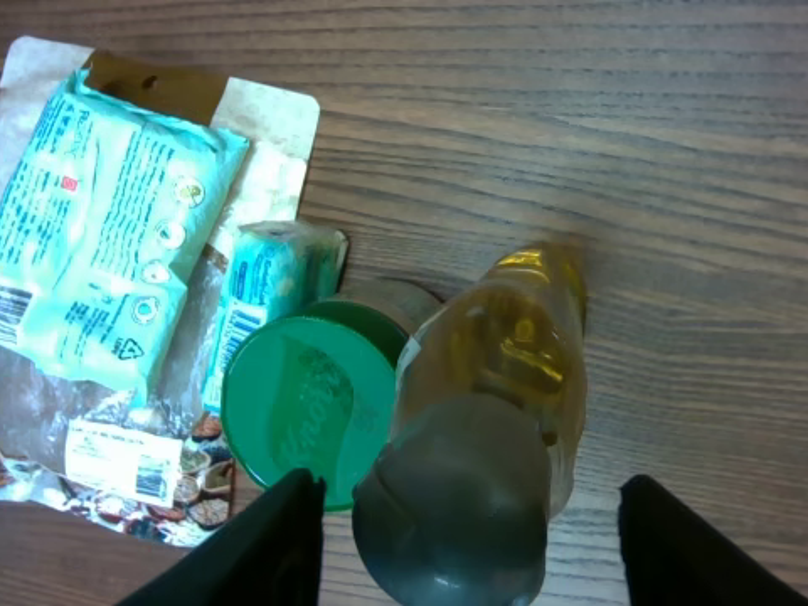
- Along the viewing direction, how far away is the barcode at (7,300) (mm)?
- 219 mm.
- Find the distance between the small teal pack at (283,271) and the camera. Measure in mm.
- 202 mm.
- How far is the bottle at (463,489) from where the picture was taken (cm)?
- 7.9 cm.
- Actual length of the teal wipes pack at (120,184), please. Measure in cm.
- 11.8 cm.
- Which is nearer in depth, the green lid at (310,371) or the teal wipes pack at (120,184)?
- The green lid.
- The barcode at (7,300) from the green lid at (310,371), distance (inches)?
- 5.9 in.
